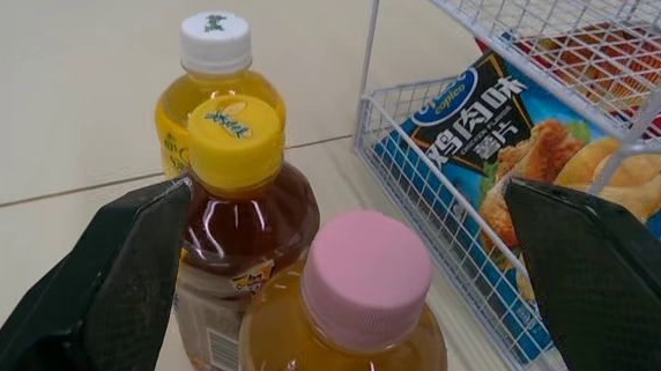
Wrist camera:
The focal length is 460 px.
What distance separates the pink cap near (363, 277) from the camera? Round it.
10 cm
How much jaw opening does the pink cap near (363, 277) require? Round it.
3 cm
